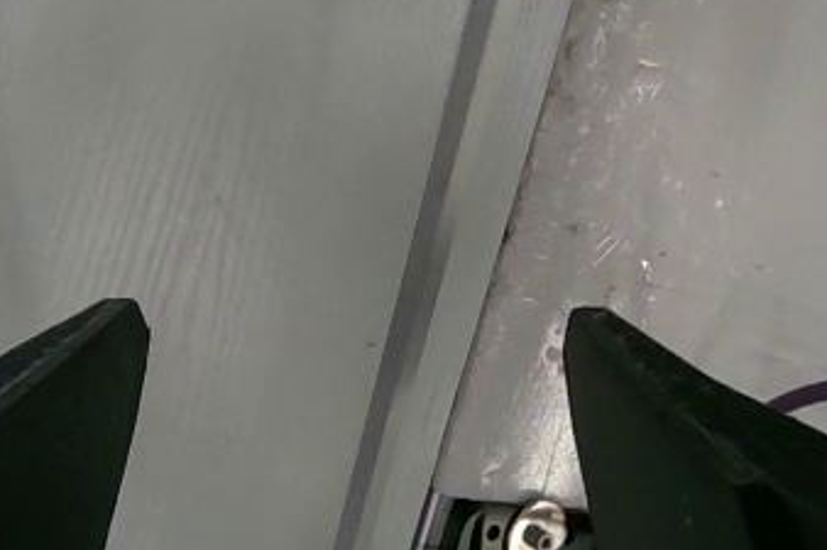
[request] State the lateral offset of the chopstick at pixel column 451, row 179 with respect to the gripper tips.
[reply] Something like 2.5 centimetres to the right.
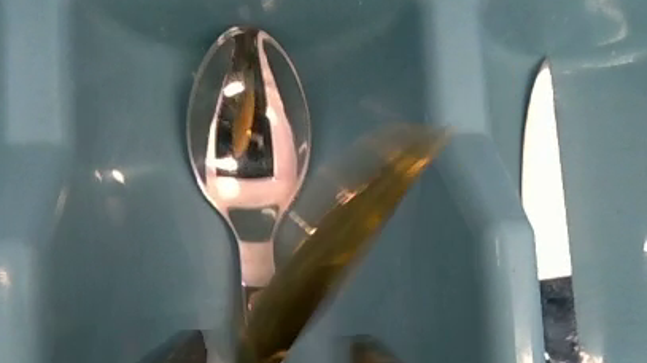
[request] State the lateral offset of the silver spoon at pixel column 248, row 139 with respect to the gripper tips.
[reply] Something like 1.1 centimetres to the left.
